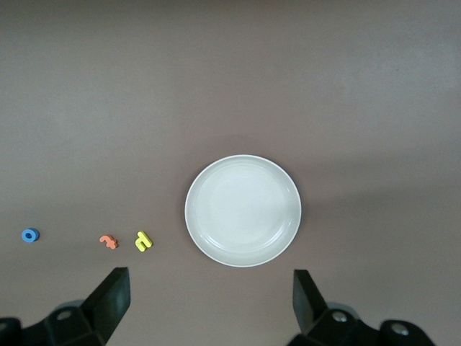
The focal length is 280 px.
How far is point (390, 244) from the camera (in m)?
0.508
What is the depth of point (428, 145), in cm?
48.1
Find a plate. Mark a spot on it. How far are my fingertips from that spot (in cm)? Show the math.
Where the fingertips would meet: at (213, 275), depth ≈ 16.4 cm
Plate: at (242, 210), depth ≈ 49.4 cm
Ahead = object depth − fingertip depth = 49.4 − 16.4 = 33.0 cm
Right of the fingertips ≈ 2.9 cm
Down from the fingertips ≈ 0.5 cm
Straight-line distance = √(ahead² + right² + down²) = √(33.0² + 2.9² + 0.5²) = 33.1 cm
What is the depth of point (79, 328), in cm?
9.9
